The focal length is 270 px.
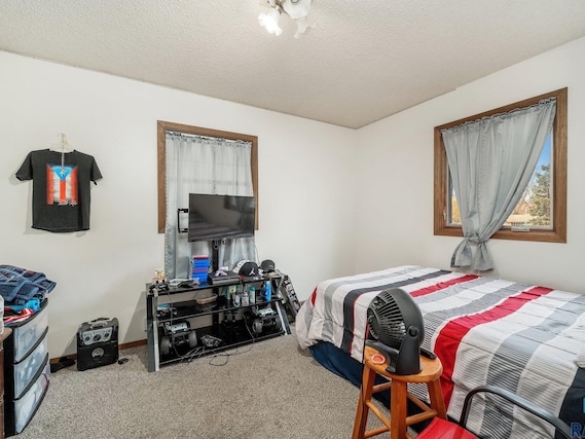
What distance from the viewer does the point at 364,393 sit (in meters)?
1.28

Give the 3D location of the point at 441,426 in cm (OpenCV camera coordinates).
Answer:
(58, 80, 105)

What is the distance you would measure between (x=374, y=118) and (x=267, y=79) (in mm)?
1769

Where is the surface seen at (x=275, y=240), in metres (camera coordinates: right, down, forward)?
(-0.23, 0.26, 3.43)

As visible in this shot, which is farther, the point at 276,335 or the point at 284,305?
the point at 284,305

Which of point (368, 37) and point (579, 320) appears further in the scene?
point (368, 37)

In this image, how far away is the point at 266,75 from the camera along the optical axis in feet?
8.54

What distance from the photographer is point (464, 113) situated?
2859 millimetres

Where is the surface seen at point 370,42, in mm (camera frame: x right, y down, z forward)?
(615, -1394, 2127)

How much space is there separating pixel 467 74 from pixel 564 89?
76 cm

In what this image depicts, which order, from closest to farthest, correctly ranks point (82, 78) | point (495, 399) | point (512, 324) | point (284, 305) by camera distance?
1. point (495, 399)
2. point (512, 324)
3. point (82, 78)
4. point (284, 305)

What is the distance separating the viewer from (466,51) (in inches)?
89.5

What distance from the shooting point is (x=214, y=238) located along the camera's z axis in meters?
2.73

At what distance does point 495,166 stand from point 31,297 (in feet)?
12.7

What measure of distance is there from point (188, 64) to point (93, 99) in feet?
3.11

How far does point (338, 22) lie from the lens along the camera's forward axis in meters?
1.90

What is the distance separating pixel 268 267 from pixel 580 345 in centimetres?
245

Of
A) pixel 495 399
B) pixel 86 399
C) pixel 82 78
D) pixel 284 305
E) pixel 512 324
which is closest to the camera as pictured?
pixel 495 399

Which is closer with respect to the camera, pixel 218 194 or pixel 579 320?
pixel 579 320

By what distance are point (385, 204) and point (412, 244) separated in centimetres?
67

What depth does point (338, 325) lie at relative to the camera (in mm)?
2073

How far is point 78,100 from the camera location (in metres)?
2.38

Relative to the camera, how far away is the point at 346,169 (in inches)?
162
